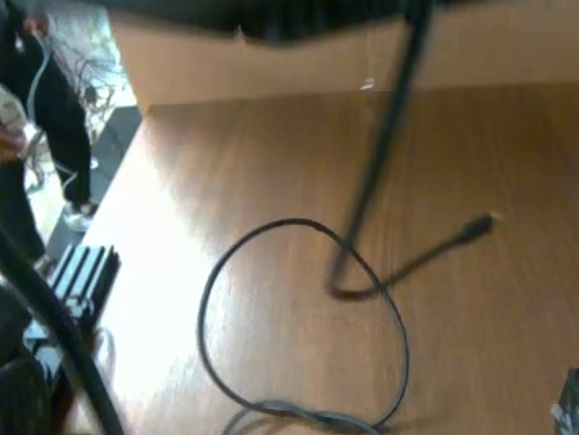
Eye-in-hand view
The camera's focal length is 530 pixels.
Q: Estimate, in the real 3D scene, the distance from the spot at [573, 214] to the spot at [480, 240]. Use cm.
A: about 12.4 cm
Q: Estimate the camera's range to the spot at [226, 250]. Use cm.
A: about 65.8 cm
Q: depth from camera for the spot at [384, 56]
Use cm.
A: about 83.0 cm
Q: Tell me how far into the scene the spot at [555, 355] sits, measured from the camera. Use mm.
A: about 506 mm
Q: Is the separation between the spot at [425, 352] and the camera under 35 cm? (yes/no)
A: no
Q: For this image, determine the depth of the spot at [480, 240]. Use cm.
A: about 62.2 cm
